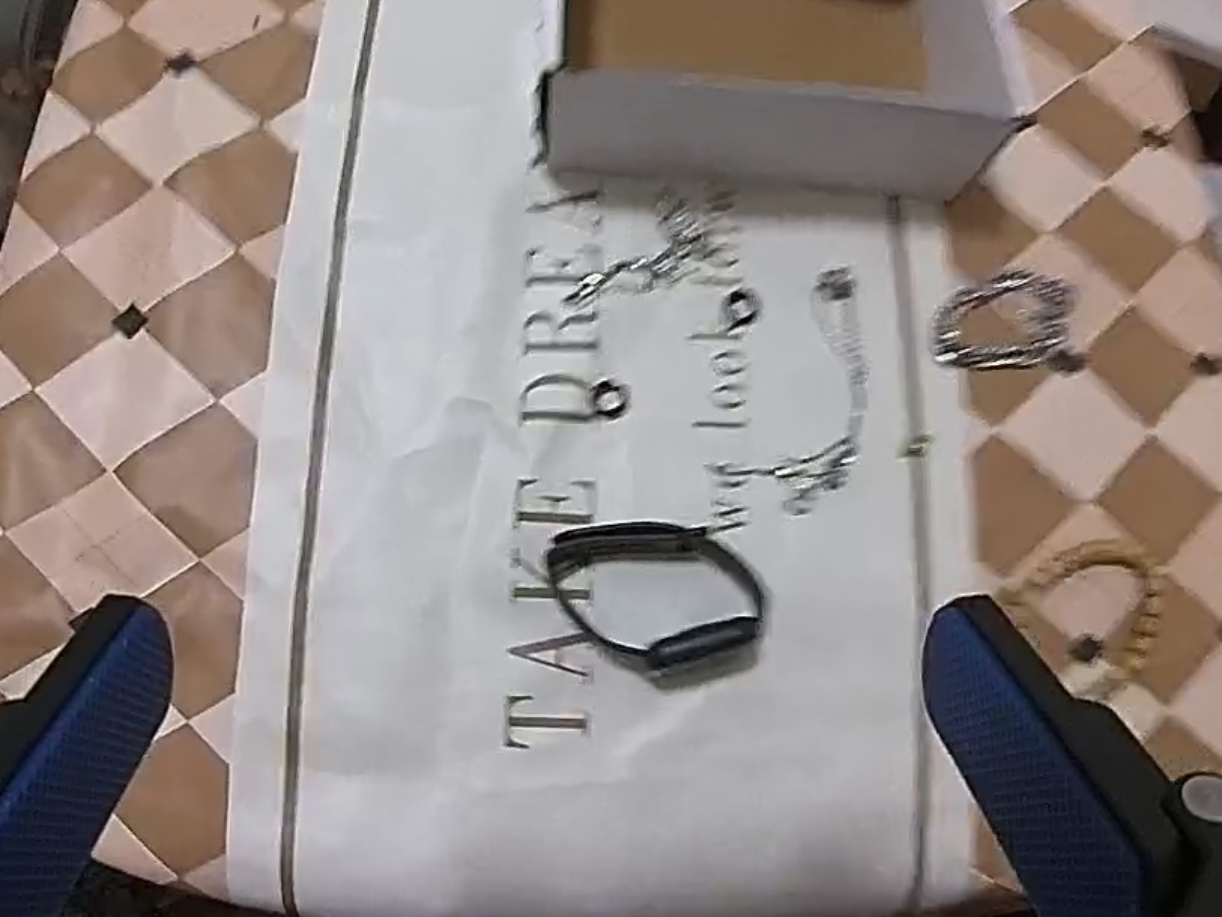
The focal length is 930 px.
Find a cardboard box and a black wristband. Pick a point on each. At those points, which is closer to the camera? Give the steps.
Cardboard box: pixel (789, 27), depth ≈ 39.3 cm
Black wristband: pixel (573, 549), depth ≈ 31.5 cm
Compare the depths: 31.5 < 39.3
Closer: black wristband
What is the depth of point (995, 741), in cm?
8.8
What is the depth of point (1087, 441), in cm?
33.3
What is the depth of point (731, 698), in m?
0.30
